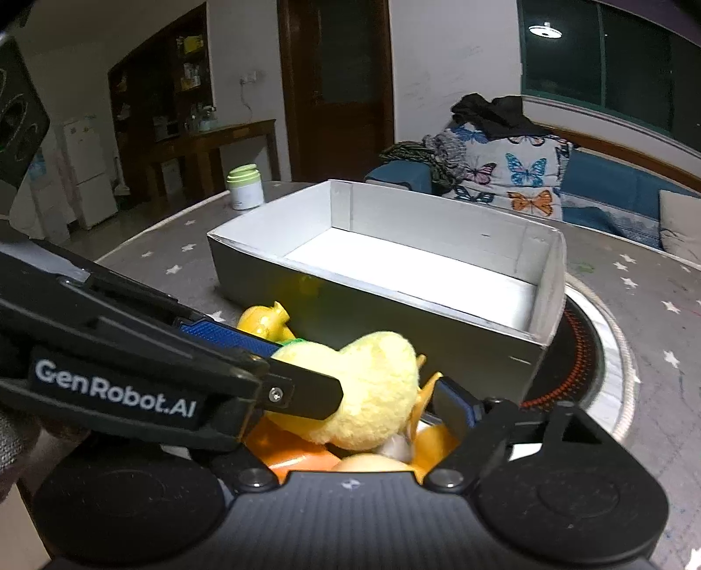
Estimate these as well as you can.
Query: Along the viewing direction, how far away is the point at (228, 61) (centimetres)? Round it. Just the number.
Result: 207
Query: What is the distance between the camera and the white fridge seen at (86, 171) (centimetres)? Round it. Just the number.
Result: 280
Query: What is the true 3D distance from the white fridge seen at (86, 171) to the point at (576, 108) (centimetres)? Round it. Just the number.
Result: 503
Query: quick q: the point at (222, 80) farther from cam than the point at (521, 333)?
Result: yes
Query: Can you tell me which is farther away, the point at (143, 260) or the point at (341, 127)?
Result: point at (341, 127)
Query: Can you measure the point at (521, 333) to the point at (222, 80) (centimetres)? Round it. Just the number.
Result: 308
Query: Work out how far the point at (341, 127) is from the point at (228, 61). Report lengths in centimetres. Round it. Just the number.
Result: 122
